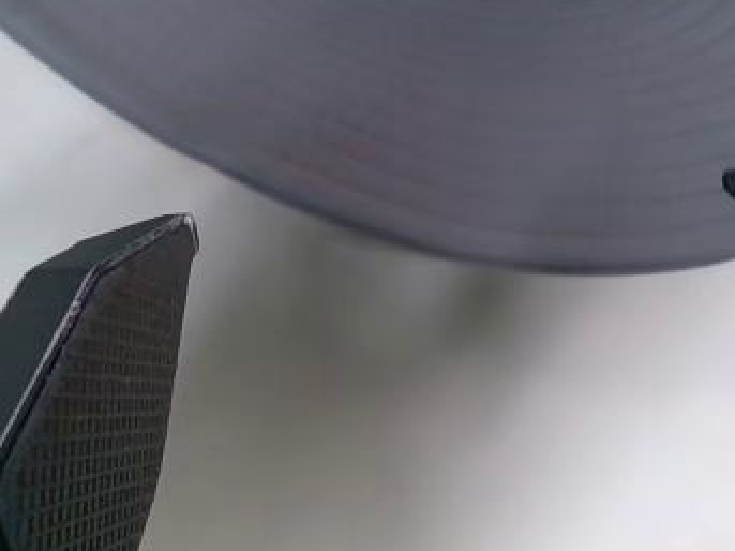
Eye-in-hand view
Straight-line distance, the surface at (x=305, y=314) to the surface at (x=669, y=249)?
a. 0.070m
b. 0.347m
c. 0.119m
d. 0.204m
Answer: a. 0.070m
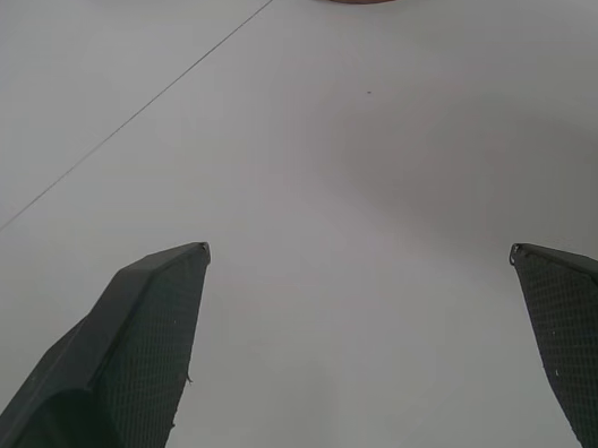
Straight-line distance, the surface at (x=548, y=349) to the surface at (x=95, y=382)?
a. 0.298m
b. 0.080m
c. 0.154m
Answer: b. 0.080m
